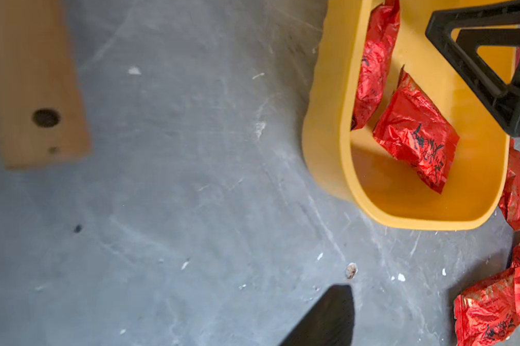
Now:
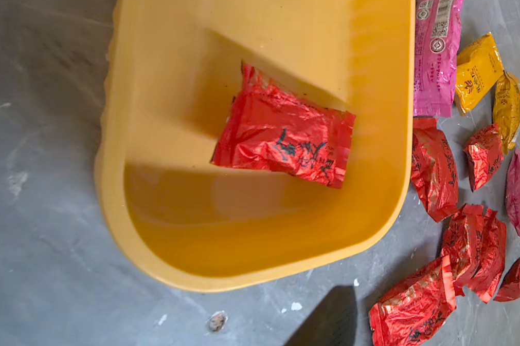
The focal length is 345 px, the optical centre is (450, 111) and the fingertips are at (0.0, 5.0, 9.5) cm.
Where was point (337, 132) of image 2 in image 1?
[448, 143]
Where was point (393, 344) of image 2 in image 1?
[471, 337]
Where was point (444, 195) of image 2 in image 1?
out of view
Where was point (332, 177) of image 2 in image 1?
[439, 178]
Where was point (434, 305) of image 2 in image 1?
[508, 310]
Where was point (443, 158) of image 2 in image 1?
out of view
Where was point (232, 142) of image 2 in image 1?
[385, 123]
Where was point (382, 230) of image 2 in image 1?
[484, 217]
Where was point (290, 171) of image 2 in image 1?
[414, 160]
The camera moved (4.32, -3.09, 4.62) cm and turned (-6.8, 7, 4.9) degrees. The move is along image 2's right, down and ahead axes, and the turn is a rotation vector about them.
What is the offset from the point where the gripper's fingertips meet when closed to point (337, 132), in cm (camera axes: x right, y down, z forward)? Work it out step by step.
In image 1: (448, 143)
Lens distortion: small
Corrected for the turn = (448, 143) rotated by (6.8, -7, -4.9) degrees = (407, 104)
Parallax in x = 407 − 337 = 70 px
Pixels from centre = 407 − 450 = -43 px
Depth = (focal length × move right − pixels from centre × move ahead) / parallax = (345 × 4.32 − (-43) × 4.62) / 70 = (1490.4 − (-198.66)) / 70 = 1689.06 / 70 = 24.1 cm
Right of the camera = (x − centre x) × depth / focal length = (337 − 450) × 24.1 / 345 = -7.9 cm
Down from the camera = (y − centre y) × depth / focal length = (132 − 111) × 24.1 / 345 = 1.5 cm
Offset = (right, down, depth) − fingertips = (-7.9, 1.5, 24.1) − (0.0, 5.0, 9.5) = (-7.9, -3.5, 14.6) cm
Would the fingertips close on that exact spot? no
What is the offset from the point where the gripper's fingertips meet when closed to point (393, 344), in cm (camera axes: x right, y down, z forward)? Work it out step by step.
In image 1: (471, 337)
Lens distortion: small
Corrected for the turn = (471, 337) rotated by (6.8, -7, -4.9) degrees = (445, 281)
Parallax in y = 281 − 344 = -63 px
Pixels from centre = 281 − 111 = 170 px
Depth = (focal length × move down − pixels from centre × move ahead) / parallax = (345 × (-3.09) − 170 × 4.62) / (-63) = (-1066.05 − 785.4) / (-63) = -1851.45 / (-63) = 29.4 cm
Right of the camera ≈ -5.0 cm
Down from the camera ≈ 18.7 cm
Offset = (right, down, depth) − fingertips = (-5.0, 18.7, 29.4) − (0.0, 5.0, 9.5) = (-5.0, 13.7, 19.9) cm
Would the fingertips close on that exact spot? no
